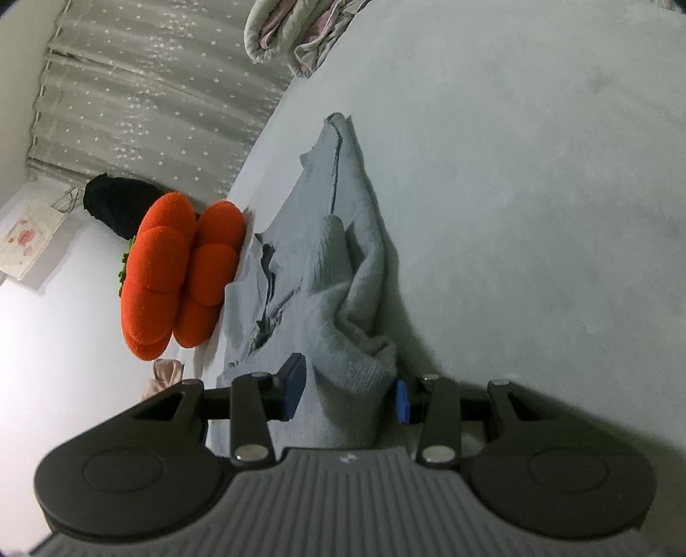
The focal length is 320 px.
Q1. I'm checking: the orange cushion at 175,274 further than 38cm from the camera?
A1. Yes.

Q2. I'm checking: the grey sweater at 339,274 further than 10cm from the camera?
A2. Yes.

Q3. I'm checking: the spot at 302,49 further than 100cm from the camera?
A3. No.

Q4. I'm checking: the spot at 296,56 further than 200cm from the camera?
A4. No.

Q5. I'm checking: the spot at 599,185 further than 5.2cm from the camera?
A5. Yes.

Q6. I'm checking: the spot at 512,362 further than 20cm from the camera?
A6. No.

